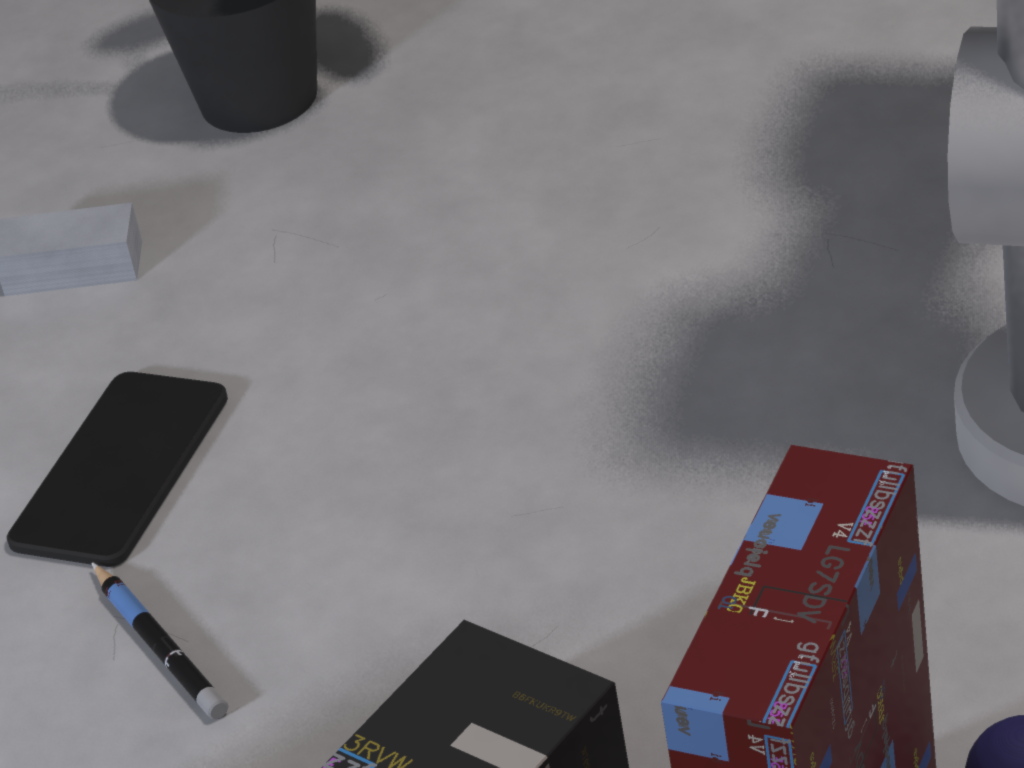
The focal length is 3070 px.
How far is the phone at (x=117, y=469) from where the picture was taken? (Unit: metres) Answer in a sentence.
It's roughly 1.69 m from the lens.
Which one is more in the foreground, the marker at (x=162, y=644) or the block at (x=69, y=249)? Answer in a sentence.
The marker is nearer.
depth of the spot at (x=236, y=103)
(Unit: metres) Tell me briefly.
Looks like 1.92 m.
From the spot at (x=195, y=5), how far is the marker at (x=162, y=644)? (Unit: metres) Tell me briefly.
Estimated: 0.48 m.
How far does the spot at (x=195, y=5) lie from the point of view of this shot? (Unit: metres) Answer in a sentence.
The spot at (x=195, y=5) sits about 1.88 m away.
